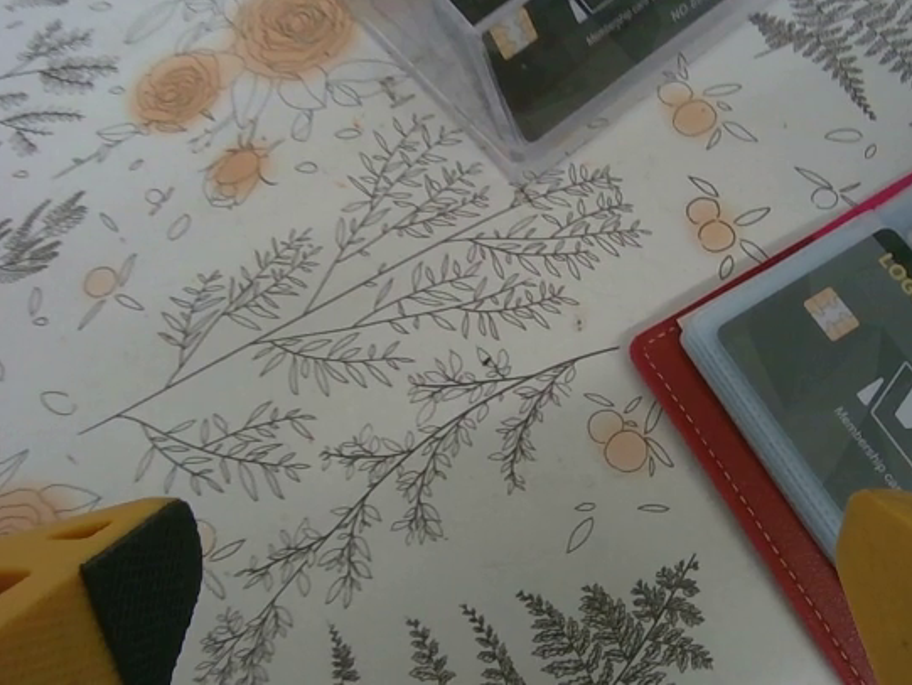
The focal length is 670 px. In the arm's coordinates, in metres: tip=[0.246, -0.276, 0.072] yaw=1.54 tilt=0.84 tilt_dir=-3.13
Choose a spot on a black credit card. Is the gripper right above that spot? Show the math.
Black credit card: pixel (885, 385)
Going straight down, the gripper lands at: (531, 540)
Gap right in the image: about 0.082 m
Gap up in the image: about 0.032 m
Image right, in the arm's axes = (cos(yaw), sin(yaw)) = (cos(1.54), sin(1.54)) = (0.031, 1.000)
Image up, in the arm's axes = (-sin(yaw), cos(yaw)) = (-1.000, 0.031)
Move = gap right * image right + gap up * image up = 0.082 * (0.031, 1.000) + 0.032 * (-1.000, 0.031) = (-0.029, 0.083) m
New position = tip + move = (0.246, -0.276) + (-0.029, 0.083) = (0.217, -0.193) m
Length of the move = sqrt((-0.029)^2 + 0.083^2) = 0.088 m
Lined up (within 0.02 m)? 0.088 >= 0.02, so no
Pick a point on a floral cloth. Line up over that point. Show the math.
Floral cloth: pixel (267, 301)
Going straight down, the gripper lands at: (531, 540)
Gap right in the image: about -0.070 m
Gap up in the image: about 0.061 m
Image right, in the arm's axes = (cos(yaw), sin(yaw)) = (cos(1.54), sin(1.54)) = (0.031, 1.000)
Image up, in the arm's axes = (-sin(yaw), cos(yaw)) = (-1.000, 0.031)
Move = gap right * image right + gap up * image up = -0.070 * (0.031, 1.000) + 0.061 * (-1.000, 0.031) = (-0.063, -0.068) m
New position = tip + move = (0.246, -0.276) + (-0.063, -0.068) = (0.183, -0.344) m
Length of the move = sqrt((-0.063)^2 + (-0.068)^2) = 0.093 m
Lined up before moving (within 0.02 m)? 0.093 >= 0.02, so no
